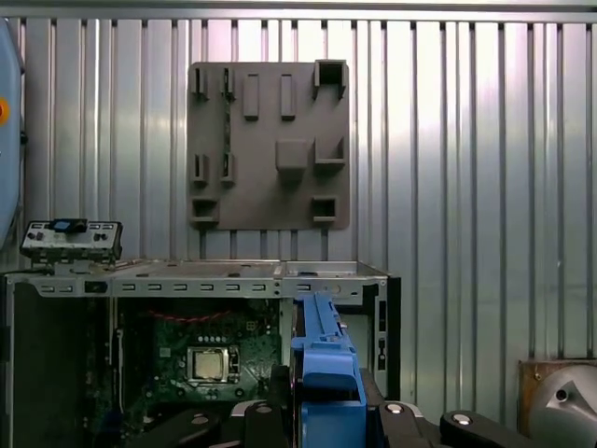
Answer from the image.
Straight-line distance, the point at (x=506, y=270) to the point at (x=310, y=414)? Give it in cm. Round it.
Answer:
My estimate is 47 cm.
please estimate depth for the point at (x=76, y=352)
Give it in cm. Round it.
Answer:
44 cm from the camera.
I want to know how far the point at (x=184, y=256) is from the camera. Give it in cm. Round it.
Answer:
It's about 48 cm away.
